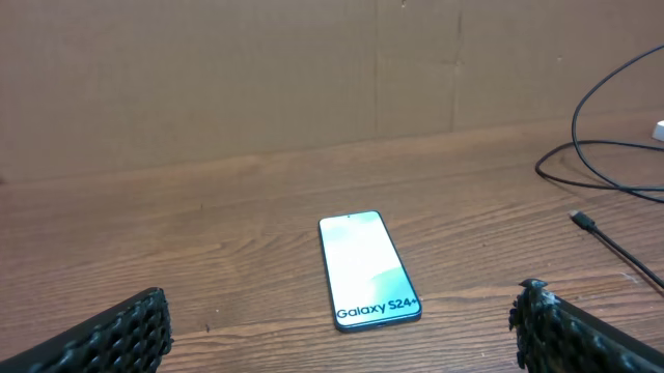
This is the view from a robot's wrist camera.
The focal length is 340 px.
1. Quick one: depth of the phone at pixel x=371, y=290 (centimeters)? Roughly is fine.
roughly 31 centimeters
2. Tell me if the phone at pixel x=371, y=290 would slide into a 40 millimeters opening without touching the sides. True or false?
false
